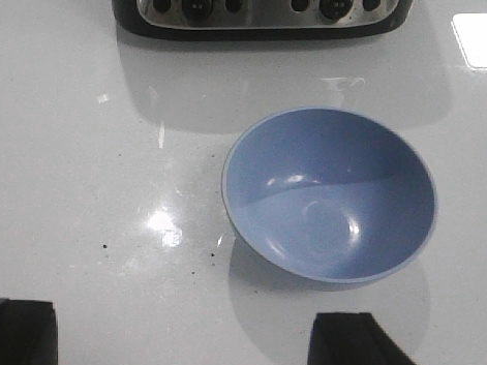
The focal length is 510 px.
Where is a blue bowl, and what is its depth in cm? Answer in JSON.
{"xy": [329, 195], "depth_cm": 37.9}
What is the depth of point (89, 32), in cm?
48.0
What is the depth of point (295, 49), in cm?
46.5
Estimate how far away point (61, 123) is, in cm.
42.4
